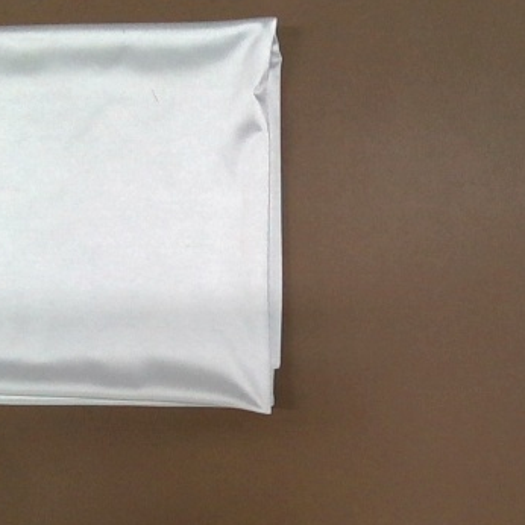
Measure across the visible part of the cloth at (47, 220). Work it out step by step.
Physical size ≈ 34.8 cm
Opposite edges: (47, 28), (47, 402)
Apparent size = 402 - 28 = 374 px
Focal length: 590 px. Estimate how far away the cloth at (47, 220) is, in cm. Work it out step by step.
Distance from the camera = focal length * physical size / apparent size = 590 * 34.8 / 374 = 54.9 cm
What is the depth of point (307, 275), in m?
0.548
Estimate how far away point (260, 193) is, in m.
0.530
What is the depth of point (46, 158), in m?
0.543
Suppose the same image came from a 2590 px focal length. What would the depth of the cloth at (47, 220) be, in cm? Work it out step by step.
Distance from the camera = focal length * physical size / apparent size = 2590 * 34.8 / 374 = 241.0 cm
